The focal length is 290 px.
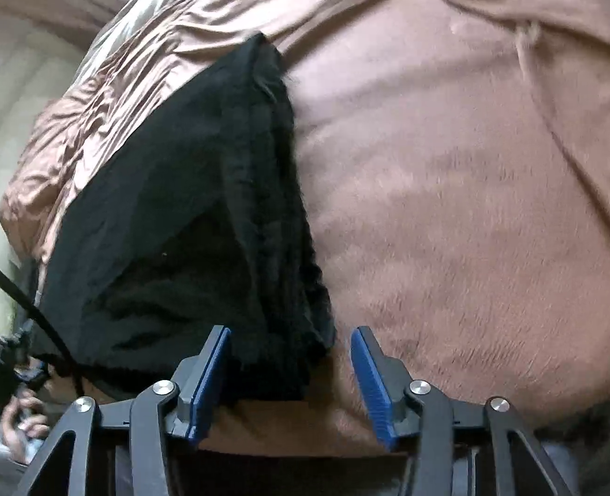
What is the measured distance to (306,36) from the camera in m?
0.215

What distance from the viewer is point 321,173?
0.179 meters

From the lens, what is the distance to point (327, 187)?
0.176m

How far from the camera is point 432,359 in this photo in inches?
4.94

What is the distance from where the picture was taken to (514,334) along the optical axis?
0.362 feet

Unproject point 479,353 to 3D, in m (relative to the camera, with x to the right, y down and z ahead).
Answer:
(0.083, 0.048, 0.116)

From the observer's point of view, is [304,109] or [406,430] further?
[304,109]

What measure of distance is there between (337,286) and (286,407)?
7.6 centimetres

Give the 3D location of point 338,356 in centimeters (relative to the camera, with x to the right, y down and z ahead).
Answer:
(1.8, 5.7, 14.8)

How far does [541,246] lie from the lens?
4.39 inches

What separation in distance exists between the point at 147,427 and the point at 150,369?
0.399 feet

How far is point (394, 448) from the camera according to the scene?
6.8 cm

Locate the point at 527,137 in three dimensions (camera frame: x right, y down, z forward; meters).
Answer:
(0.124, -0.064, 0.122)

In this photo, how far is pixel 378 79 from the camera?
0.566 ft

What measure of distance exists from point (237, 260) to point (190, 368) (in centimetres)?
8.1

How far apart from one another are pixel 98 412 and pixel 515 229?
18.6cm

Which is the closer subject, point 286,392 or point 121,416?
point 121,416

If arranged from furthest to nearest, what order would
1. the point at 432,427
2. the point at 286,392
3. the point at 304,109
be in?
the point at 304,109 > the point at 286,392 > the point at 432,427

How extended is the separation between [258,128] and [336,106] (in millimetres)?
54

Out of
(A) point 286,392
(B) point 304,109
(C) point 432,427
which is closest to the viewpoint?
(C) point 432,427

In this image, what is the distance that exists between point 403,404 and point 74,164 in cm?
75.2

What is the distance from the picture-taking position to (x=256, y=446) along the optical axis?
0.153 meters

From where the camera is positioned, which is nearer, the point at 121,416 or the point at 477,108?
the point at 121,416
